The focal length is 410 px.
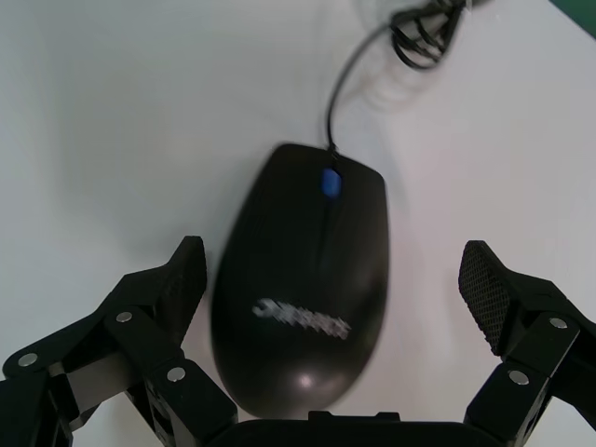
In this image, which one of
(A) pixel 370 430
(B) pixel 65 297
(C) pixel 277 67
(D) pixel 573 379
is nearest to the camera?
(A) pixel 370 430

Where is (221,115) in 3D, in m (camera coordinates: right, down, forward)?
(-0.037, -0.052, 0.197)

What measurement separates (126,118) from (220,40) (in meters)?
0.066

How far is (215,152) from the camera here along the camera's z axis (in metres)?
0.190

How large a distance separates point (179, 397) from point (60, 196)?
0.127 meters

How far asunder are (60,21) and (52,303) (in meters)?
0.130

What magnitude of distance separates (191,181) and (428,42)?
0.593 ft

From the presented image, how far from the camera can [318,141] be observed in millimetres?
209

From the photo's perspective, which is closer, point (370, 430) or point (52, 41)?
point (370, 430)

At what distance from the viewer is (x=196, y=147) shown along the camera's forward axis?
0.188 metres

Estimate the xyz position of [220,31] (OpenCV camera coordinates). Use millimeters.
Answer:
(-40, -100, 213)

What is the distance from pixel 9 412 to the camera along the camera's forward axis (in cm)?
7.4

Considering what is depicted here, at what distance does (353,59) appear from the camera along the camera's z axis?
0.236m

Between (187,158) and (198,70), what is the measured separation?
49mm

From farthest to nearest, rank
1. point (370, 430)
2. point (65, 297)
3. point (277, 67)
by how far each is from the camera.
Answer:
point (277, 67), point (65, 297), point (370, 430)

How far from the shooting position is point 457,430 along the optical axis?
0.066 metres

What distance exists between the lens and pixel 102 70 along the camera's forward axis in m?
0.188

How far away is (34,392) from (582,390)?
0.392 feet

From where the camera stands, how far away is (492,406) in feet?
0.238

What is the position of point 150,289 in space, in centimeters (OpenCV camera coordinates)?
(-4.0, 1.8, 11.2)

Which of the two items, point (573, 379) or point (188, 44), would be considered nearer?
point (573, 379)

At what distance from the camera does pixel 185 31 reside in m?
0.208

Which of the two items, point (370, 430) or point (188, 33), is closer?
point (370, 430)
